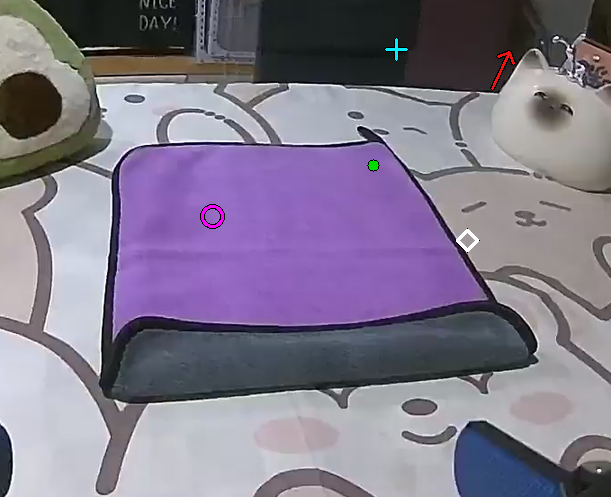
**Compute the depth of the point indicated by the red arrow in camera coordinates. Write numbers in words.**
Two hundred forty-eight centimetres

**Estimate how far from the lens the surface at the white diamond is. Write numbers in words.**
Fifty-eight centimetres

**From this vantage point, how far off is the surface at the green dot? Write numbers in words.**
Sixty-six centimetres

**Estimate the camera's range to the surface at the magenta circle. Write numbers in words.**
Fifty-five centimetres

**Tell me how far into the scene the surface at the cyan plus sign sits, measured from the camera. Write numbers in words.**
One hundred fifty centimetres

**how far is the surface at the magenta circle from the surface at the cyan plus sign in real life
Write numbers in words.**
One hundred eight centimetres

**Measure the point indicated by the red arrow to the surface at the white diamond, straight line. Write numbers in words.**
Two hundred fifteen centimetres

